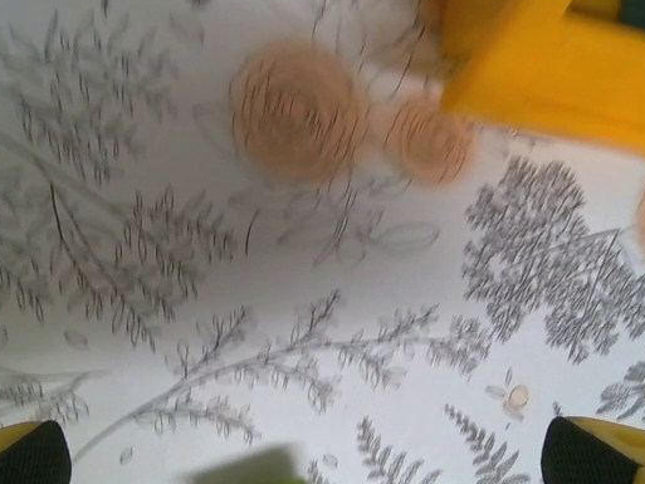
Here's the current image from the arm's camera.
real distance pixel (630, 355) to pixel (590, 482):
121 mm.
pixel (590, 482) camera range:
81 mm.
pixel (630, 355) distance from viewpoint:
181 mm.
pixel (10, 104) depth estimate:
114 mm.
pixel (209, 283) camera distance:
130 mm.
